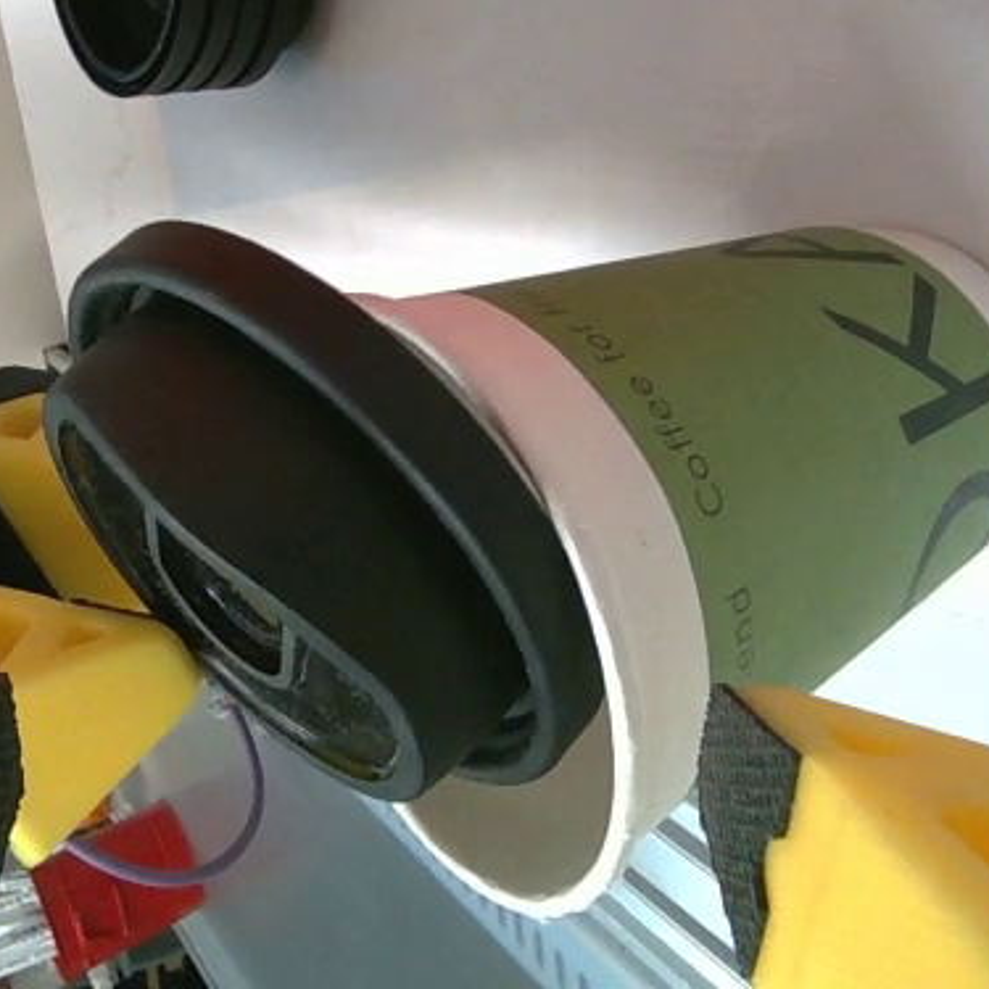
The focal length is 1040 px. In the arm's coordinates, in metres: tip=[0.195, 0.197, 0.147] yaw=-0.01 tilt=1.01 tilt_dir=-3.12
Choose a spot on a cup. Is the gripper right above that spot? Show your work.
Cup: at (774, 436)
Going straight down, the gripper lands at: (622, 598)
Gap right in the picture ≈ -0.007 m, ignoring height (the point only appears right of the landing spot because of the viewpoint)
Gap up in the picture ≈ 0.006 m
Picture right, in the arm's axes = (cos(yaw), sin(yaw)) = (cos(-0.01), sin(-0.01)) = (1.000, -0.010)
Picture up, in the arm's axes = (-sin(yaw), cos(yaw)) = (0.010, 1.000)
Move = gap right · picture right + gap up · picture up = -0.007 · (1.000, -0.010) + 0.006 · (0.010, 1.000) = (-0.007, 0.006) m
New position = tip + move = (0.195, 0.197) + (-0.007, 0.006) = (0.188, 0.203) m
Length of the move = √((-0.007)² + 0.006²) = 0.009 m
Lined up (within 0.02 m)? 0.009 < 0.02, so yes
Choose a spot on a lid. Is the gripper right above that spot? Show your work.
Lid: at (299, 515)
Going straight down, the gripper lands at: (622, 598)
Gap right in the picture ≈ -0.020 m
Gap up in the picture ≈ 0.009 m
Picture right, in the arm's axes = (cos(yaw), sin(yaw)) = (cos(-0.01), sin(-0.01)) = (1.000, -0.010)
Picture up, in the arm's axes = (-sin(yaw), cos(yaw)) = (0.010, 1.000)
Move = gap right · picture right + gap up · picture up = -0.020 · (1.000, -0.010) + 0.009 · (0.010, 1.000) = (-0.020, 0.009) m
New position = tip + move = (0.195, 0.197) + (-0.020, 0.009) = (0.175, 0.206) m
Length of the move = √((-0.020)² + 0.009²) = 0.022 m
Lined up (within 0.02 m)? 0.022 ≥ 0.02, so no
